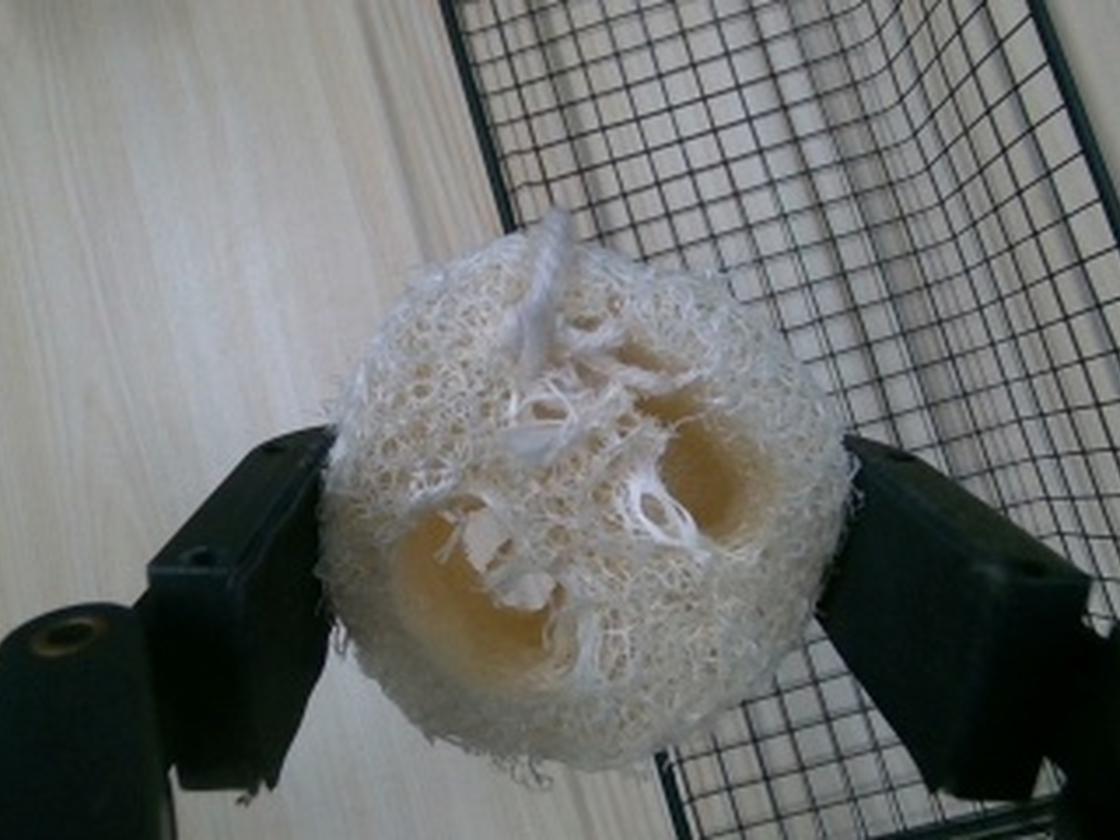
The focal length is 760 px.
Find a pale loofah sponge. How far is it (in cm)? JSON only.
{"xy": [589, 477], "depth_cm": 7.1}
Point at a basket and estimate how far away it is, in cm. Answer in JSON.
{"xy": [831, 148], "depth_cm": 27.0}
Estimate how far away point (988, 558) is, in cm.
6.5
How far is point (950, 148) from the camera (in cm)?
26.5
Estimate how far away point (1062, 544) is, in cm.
25.1
